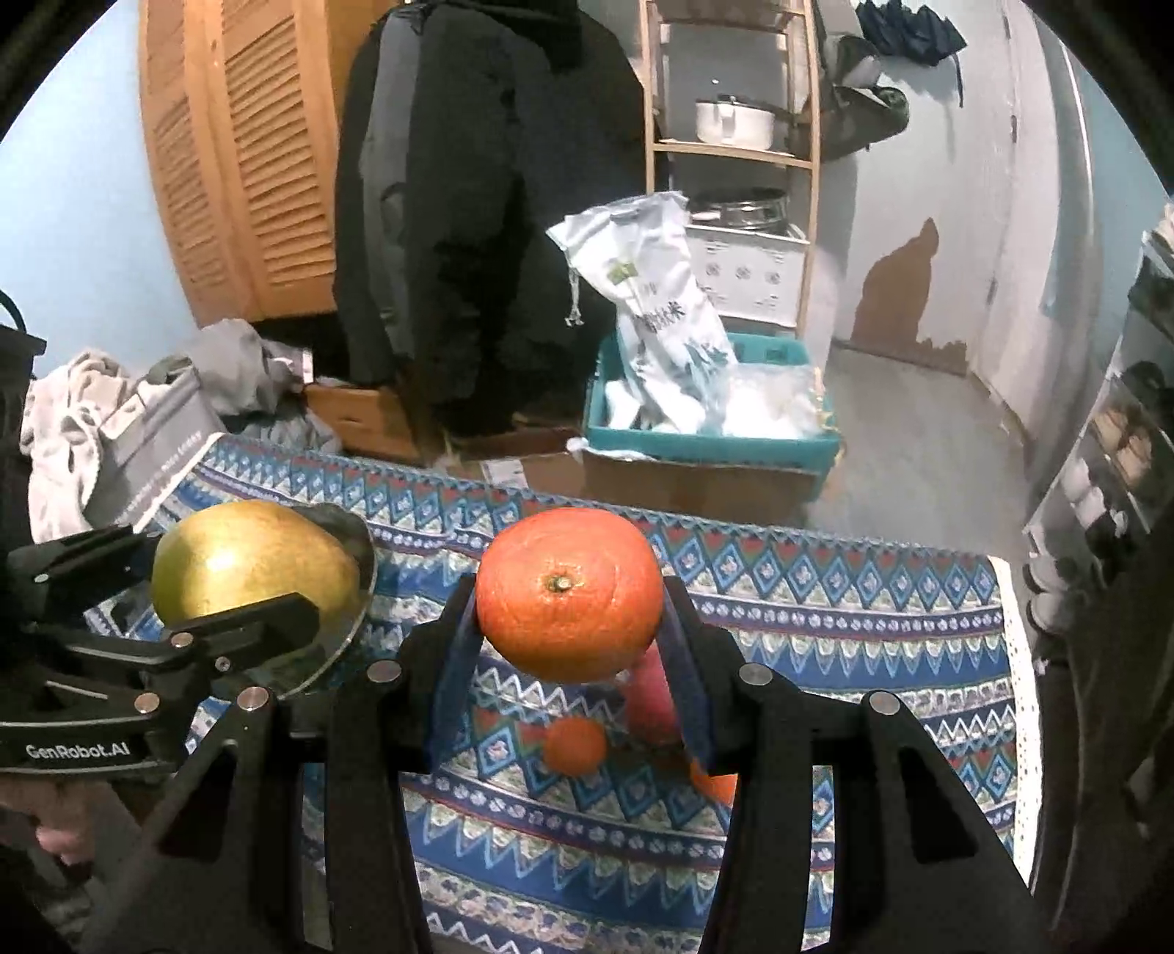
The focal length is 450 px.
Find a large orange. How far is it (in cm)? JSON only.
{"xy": [569, 588], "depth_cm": 9.2}
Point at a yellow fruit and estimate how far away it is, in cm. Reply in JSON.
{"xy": [234, 555], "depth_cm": 11.3}
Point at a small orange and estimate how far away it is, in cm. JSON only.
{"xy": [577, 743], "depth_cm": 26.3}
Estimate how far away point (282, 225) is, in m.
0.69
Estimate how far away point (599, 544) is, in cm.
9.7
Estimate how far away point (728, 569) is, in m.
0.38
